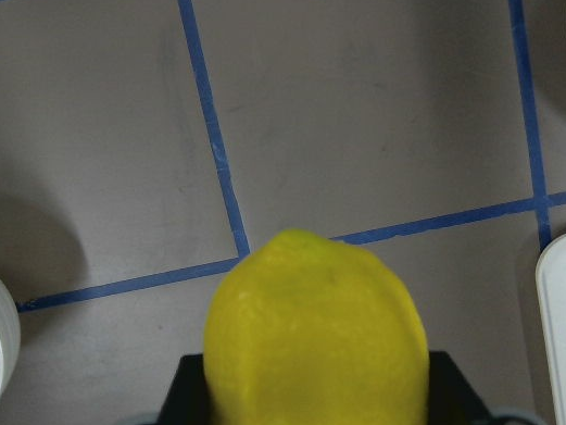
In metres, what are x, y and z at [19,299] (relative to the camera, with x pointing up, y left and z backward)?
(-0.071, 0.217, -0.415)

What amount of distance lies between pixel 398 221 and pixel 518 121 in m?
0.118

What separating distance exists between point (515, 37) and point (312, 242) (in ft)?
1.016

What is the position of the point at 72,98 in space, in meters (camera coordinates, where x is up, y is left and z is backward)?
(0.087, 0.160, -0.379)

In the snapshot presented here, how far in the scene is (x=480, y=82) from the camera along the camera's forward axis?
37.8 centimetres

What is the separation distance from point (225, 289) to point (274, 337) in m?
0.023

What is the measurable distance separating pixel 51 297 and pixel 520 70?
0.409 m

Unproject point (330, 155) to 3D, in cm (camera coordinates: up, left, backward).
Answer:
(4.4, -3.7, -38.9)

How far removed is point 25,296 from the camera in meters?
0.414

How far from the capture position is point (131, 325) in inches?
16.51

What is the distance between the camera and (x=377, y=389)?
0.127 meters

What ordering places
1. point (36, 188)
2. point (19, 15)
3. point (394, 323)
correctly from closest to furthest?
point (394, 323) < point (19, 15) < point (36, 188)

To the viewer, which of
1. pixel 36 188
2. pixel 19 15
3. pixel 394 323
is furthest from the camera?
pixel 36 188

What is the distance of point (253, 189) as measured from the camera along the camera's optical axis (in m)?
0.395

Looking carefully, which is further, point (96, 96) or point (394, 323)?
point (96, 96)

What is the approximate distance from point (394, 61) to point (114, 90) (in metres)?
0.212

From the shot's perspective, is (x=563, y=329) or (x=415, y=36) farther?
(x=563, y=329)

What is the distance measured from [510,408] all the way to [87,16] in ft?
1.522

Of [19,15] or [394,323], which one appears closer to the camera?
[394,323]

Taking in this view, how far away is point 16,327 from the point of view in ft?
1.237

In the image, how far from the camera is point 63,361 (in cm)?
42.7

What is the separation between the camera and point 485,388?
17.04 inches

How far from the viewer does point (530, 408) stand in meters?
0.437
